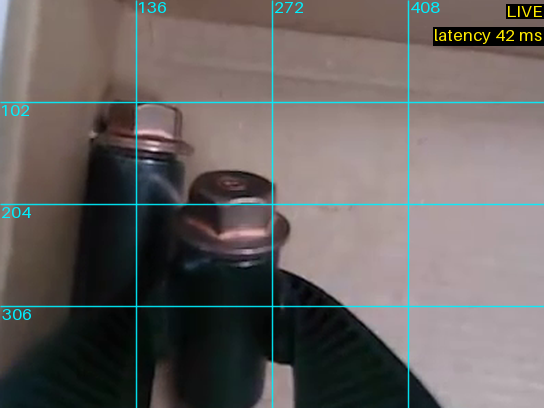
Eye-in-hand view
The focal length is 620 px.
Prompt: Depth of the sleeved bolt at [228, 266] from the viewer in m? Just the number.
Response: 0.110

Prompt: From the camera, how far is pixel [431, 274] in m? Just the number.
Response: 0.141

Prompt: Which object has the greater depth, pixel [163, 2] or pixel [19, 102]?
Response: pixel [163, 2]

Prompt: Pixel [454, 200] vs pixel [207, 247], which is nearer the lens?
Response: pixel [207, 247]

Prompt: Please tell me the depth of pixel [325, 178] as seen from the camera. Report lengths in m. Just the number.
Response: 0.138

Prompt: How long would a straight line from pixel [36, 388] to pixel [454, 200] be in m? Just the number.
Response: 0.095

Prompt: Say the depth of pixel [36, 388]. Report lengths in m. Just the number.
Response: 0.092

